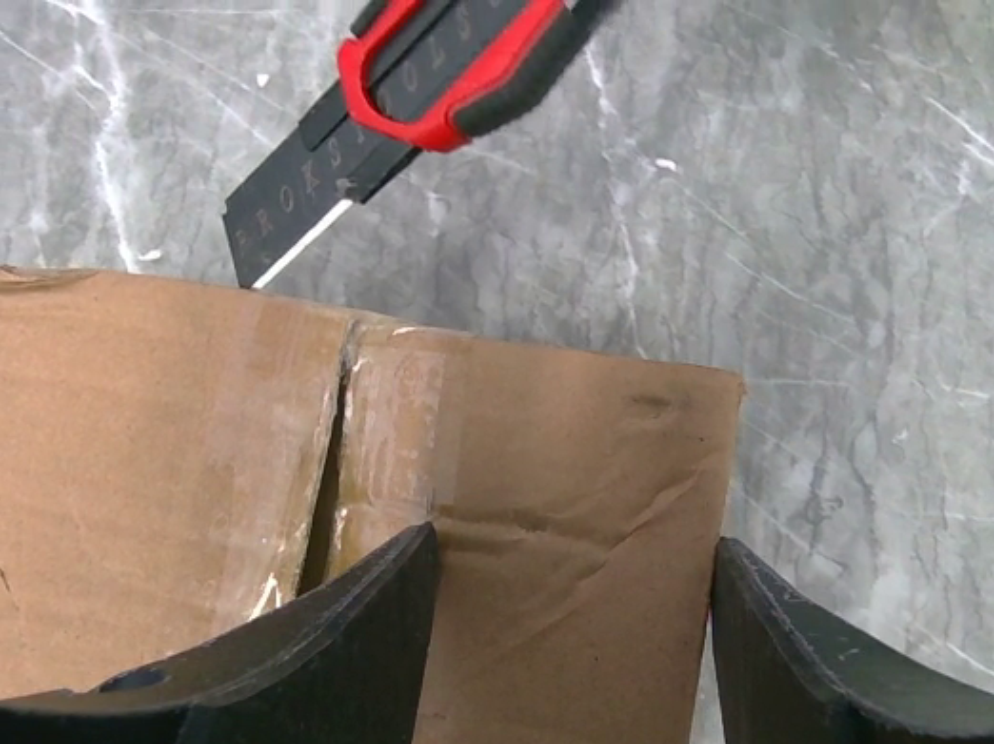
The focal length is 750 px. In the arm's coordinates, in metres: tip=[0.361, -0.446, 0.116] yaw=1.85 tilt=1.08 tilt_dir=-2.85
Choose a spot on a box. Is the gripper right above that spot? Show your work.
Box: pixel (210, 448)
Where the gripper would land: (573, 549)
Error right in the picture: about -0.073 m
Error up in the picture: about 0.019 m
Picture right, in the arm's axes = (cos(yaw), sin(yaw)) = (cos(1.85), sin(1.85)) = (-0.276, 0.961)
Picture up, in the arm's axes = (-sin(yaw), cos(yaw)) = (-0.961, -0.276)
Move = error right * picture right + error up * picture up = -0.073 * (-0.276, 0.961) + 0.019 * (-0.961, -0.276) = (0.002, -0.075) m
Target = tip + move = (0.361, -0.446) + (0.002, -0.075) = (0.363, -0.521) m
Length of the move = sqrt(0.002^2 + (-0.075)^2) = 0.075 m
Lined up (within 0.02 m)? 0.075 >= 0.02, so no
